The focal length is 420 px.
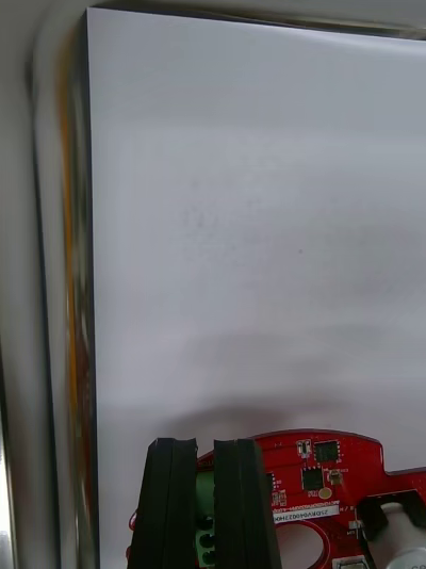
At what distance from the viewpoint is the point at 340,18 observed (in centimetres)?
10.3

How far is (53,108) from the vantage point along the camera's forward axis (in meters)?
0.098

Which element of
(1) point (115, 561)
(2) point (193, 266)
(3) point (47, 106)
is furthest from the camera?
(1) point (115, 561)

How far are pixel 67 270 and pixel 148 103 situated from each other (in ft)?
0.158

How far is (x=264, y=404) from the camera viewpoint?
0.134m

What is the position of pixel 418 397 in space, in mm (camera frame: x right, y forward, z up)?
(68, 141, -38)

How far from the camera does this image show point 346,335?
0.131 m

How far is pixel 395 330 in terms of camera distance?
13.3 centimetres

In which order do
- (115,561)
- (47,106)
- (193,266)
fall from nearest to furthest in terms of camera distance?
(47,106), (193,266), (115,561)

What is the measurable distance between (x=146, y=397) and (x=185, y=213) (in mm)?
56

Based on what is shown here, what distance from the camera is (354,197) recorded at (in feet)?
0.391

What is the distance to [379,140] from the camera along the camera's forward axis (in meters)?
0.116

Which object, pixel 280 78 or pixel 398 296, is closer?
pixel 280 78

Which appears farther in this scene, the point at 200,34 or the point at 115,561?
the point at 115,561

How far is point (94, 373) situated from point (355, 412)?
84 mm

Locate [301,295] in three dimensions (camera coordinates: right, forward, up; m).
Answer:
(0.026, 0.125, -0.003)

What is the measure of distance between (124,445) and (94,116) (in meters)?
0.096

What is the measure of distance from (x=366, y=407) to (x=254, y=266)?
2.46 inches

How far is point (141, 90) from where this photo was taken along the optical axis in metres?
0.103

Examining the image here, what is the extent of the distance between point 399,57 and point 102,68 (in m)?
0.080

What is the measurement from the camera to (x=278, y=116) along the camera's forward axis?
11.0 cm

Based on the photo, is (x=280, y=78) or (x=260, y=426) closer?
(x=280, y=78)

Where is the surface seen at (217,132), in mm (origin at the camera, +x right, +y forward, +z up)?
(1, 109, 40)
